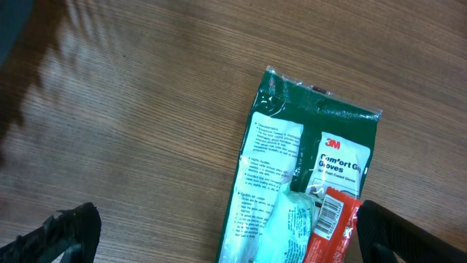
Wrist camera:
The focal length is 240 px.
depth of the red tube-like pack: 0.186 m
TCP vertical move in camera frame for the red tube-like pack: down
fingertips to the green packet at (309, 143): 0.154 m
